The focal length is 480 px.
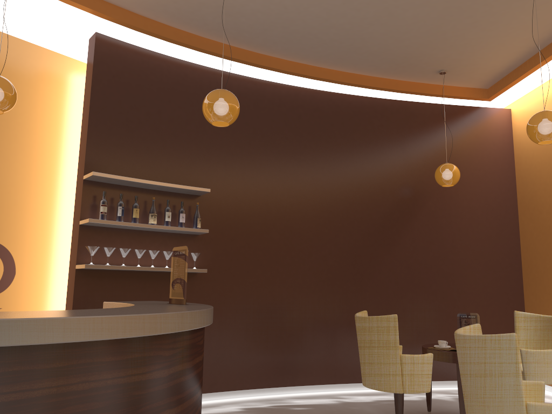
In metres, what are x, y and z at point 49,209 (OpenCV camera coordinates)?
(-2.44, 0.03, 5.15)

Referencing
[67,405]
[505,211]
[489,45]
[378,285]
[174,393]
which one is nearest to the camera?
[67,405]

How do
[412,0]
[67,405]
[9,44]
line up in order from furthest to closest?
1. [9,44]
2. [412,0]
3. [67,405]

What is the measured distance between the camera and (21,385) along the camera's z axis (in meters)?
1.81

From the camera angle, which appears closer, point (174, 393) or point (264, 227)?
point (174, 393)

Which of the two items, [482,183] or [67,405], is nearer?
[67,405]

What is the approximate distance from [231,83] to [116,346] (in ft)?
13.9

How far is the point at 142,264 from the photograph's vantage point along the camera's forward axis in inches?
194

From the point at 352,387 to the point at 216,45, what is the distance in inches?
173

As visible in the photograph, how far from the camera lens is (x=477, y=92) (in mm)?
6607

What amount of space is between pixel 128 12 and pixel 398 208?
397cm

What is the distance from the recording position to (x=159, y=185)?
4887 millimetres

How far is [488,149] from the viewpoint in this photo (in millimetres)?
6673

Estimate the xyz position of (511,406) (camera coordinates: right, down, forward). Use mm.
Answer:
(1211, 1025, 2454)

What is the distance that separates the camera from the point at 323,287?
5.87 m

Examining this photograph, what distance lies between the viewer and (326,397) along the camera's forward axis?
5467mm

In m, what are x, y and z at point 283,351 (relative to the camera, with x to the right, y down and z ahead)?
(0.09, 1.69, 5.58)

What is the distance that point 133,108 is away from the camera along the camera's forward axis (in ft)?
16.7

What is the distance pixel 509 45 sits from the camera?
17.9ft

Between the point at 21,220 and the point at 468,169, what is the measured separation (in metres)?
5.56

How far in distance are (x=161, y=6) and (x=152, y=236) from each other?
234 cm

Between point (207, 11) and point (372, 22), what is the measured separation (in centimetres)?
173

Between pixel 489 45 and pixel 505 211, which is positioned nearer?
pixel 489 45
